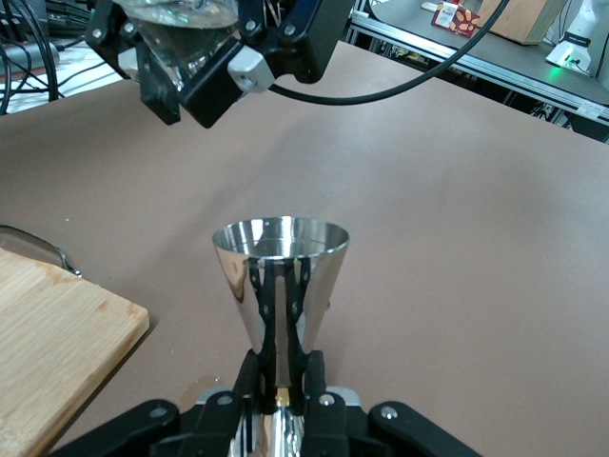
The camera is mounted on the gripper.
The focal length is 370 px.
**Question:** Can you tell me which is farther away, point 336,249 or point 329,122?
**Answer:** point 329,122

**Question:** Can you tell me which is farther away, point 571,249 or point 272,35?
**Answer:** point 571,249

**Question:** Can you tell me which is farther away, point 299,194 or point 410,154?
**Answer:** point 410,154

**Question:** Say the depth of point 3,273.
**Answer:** ~9.6 inches

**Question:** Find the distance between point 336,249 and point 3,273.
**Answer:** ~9.8 inches

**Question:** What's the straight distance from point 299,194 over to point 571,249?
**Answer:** ~15.2 inches

